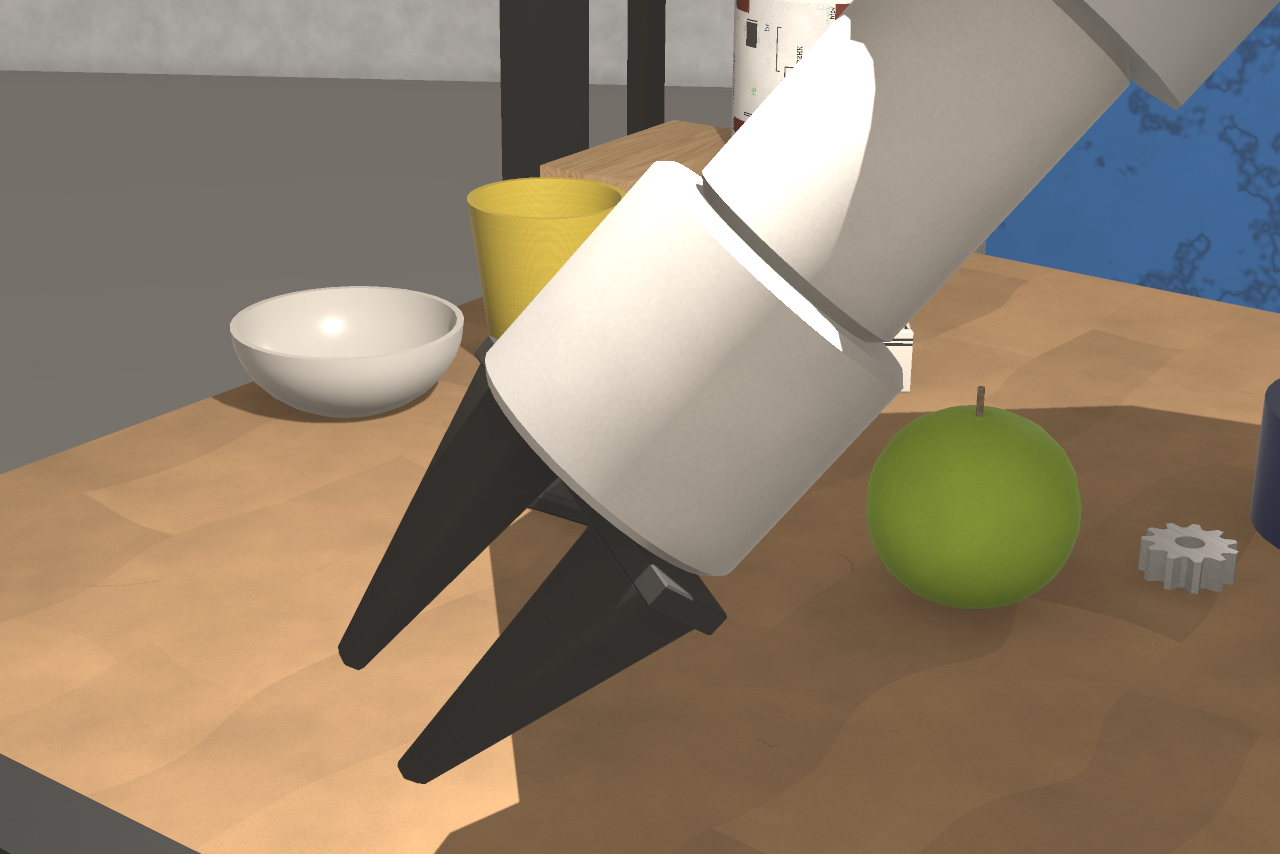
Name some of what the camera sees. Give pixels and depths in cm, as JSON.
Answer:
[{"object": "gear", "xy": [1188, 558], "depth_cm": 71.8}]

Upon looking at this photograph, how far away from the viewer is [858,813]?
0.58m

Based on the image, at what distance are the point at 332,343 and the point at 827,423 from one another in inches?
21.22

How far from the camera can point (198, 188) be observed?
3.59m

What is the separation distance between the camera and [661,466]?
0.40 meters

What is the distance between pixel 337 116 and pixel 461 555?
375.2 cm

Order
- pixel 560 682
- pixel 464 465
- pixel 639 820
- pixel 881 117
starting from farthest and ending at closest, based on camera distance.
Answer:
pixel 639 820
pixel 464 465
pixel 560 682
pixel 881 117

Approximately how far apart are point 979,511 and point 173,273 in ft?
8.53

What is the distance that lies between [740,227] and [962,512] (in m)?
0.28

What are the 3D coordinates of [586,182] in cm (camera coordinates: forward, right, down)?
(92.8, -2.4, -11.1)

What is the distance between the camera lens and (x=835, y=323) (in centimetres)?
40.9

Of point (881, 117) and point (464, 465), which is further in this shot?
point (464, 465)

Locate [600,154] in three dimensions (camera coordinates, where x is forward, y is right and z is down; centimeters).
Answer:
(101.7, -2.0, -13.5)

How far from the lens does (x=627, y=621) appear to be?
411 mm

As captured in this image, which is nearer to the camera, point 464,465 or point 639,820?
point 464,465

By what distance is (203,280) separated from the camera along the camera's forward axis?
309.0 centimetres

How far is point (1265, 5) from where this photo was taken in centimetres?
39.5

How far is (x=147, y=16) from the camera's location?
4434 millimetres
